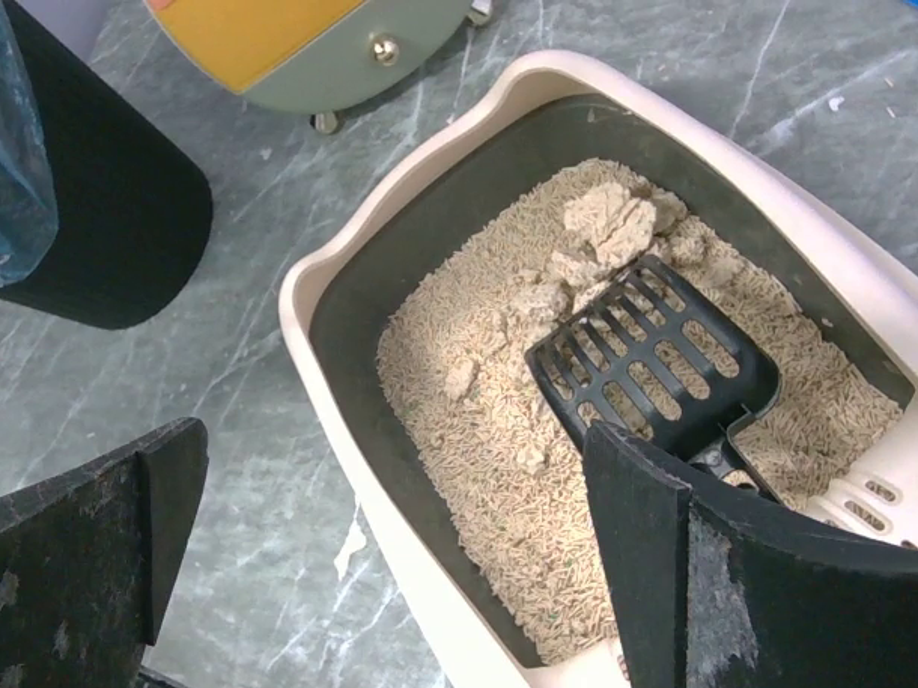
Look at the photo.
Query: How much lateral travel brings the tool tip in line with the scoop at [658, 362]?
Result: Right 4.7 inches.
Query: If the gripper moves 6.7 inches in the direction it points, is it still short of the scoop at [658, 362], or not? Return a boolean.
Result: False
